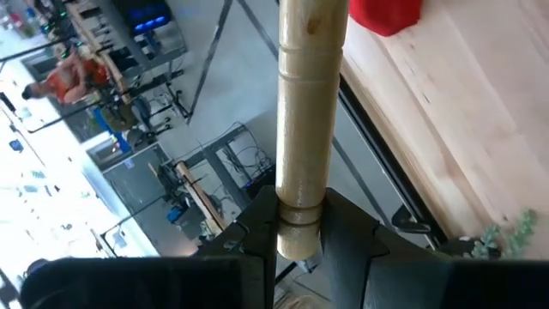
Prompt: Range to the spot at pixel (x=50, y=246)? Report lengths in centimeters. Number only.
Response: 362

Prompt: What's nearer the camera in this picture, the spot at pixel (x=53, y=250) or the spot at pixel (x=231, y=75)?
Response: spot at pixel (x=231, y=75)

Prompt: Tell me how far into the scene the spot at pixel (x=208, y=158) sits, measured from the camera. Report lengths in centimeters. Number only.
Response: 296

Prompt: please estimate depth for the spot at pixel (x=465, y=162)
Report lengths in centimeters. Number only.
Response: 38

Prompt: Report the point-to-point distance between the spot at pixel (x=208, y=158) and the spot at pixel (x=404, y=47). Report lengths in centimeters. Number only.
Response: 275

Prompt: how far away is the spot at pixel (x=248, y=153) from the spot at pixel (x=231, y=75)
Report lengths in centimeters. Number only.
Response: 90

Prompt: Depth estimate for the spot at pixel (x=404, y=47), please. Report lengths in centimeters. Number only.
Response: 36

